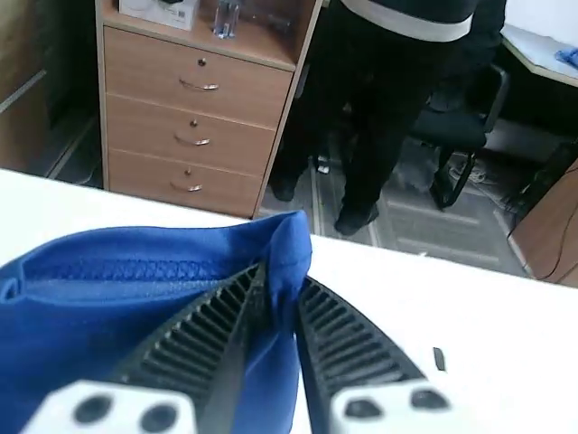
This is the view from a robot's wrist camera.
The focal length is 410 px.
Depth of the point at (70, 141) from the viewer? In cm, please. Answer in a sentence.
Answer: The range from the camera to the point at (70, 141) is 156.5 cm.
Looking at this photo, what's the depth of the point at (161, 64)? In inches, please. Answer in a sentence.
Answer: Along the camera's viewing axis, the point at (161, 64) is 45.0 in out.
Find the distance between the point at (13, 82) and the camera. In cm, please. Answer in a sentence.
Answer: In camera coordinates, the point at (13, 82) has a depth of 129.1 cm.
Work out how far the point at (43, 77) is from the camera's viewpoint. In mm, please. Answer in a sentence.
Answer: The estimated depth of the point at (43, 77) from the camera is 1470 mm.
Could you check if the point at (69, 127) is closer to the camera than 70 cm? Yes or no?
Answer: no
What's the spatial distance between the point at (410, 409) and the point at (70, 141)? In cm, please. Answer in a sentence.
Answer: A string stretched from the point at (410, 409) to the point at (70, 141) would measure 176.5 cm.
